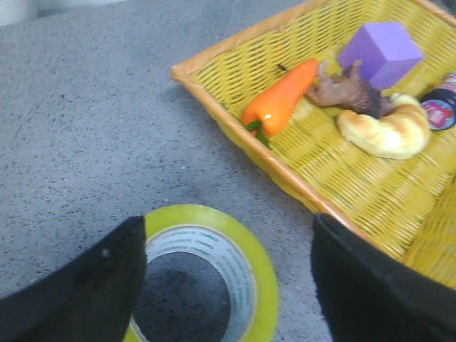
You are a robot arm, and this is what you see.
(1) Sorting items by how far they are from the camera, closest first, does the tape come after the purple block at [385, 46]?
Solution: No.
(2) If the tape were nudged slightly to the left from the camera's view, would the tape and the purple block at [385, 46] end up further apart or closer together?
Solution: Further apart.
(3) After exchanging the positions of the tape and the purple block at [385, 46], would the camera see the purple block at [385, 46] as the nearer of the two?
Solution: Yes.
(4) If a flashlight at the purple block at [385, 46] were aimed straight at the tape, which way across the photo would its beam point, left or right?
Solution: Left.
